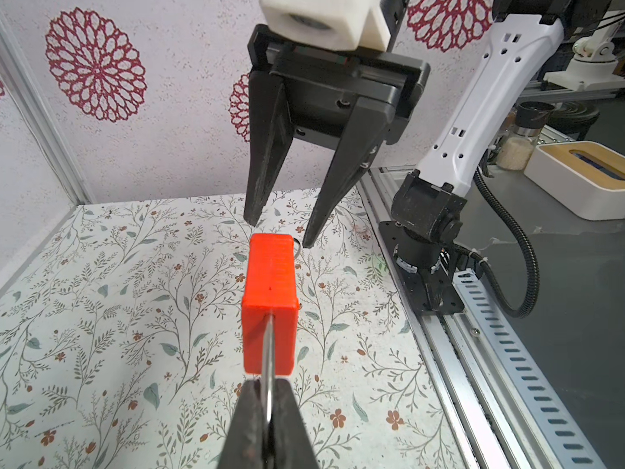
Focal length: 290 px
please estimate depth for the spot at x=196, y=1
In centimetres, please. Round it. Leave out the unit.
52

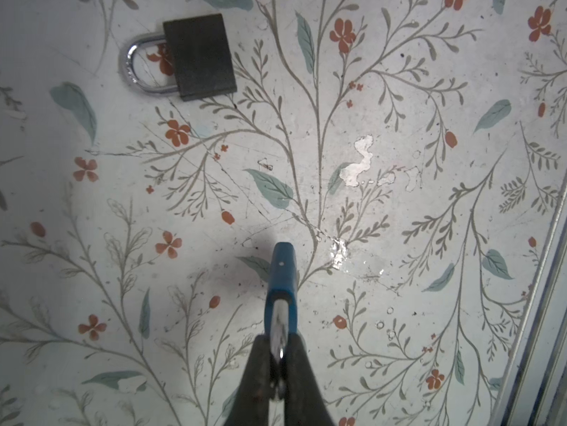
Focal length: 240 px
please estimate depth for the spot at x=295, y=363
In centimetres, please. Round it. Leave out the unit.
7

